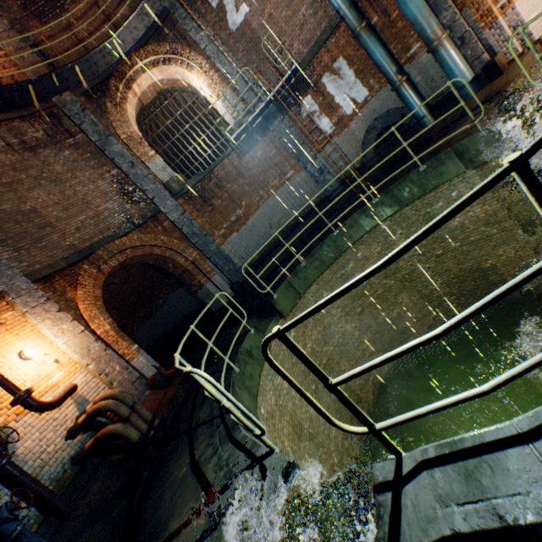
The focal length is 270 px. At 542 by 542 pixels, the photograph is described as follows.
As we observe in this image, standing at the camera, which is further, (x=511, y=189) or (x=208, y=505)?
(x=511, y=189)

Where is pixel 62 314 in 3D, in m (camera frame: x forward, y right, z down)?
(7.01, -5.40, 1.13)

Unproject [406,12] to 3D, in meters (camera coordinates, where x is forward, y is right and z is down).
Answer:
(7.39, 3.71, -7.06)

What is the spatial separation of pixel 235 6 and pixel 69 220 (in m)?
9.42

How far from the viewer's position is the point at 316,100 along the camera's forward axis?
10234mm

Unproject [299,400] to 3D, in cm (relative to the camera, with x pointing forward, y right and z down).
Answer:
(709, 74, 340)

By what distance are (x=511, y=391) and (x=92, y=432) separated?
1336 centimetres

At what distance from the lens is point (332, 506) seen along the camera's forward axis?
5320 mm

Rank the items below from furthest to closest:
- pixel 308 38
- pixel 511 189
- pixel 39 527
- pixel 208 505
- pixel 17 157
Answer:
pixel 308 38, pixel 17 157, pixel 511 189, pixel 39 527, pixel 208 505

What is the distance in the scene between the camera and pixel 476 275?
330 inches

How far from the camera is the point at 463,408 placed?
1020cm

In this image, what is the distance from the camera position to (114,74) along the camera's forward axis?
10289mm

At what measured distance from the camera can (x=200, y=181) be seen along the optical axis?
1113cm

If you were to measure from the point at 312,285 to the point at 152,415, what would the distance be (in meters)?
5.56

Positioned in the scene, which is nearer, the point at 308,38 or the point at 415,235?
the point at 415,235

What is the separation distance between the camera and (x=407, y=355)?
970cm

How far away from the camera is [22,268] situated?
7168 mm

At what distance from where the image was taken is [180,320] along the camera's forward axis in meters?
14.4

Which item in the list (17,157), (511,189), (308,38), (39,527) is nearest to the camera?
(39,527)

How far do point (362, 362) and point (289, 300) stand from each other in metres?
3.54

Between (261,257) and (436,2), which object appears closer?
(436,2)

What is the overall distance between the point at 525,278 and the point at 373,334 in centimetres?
864

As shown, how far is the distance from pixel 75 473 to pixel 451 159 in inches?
415
